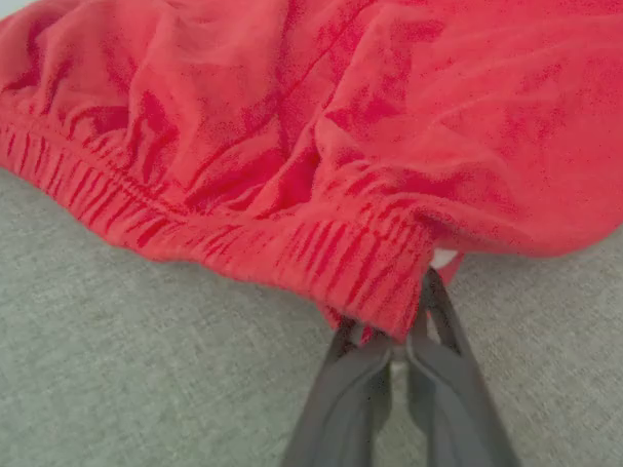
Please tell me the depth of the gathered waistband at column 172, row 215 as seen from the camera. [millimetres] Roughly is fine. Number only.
155
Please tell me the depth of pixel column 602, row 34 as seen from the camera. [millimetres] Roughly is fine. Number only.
200
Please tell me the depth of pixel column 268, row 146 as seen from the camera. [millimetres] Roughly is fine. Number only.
167
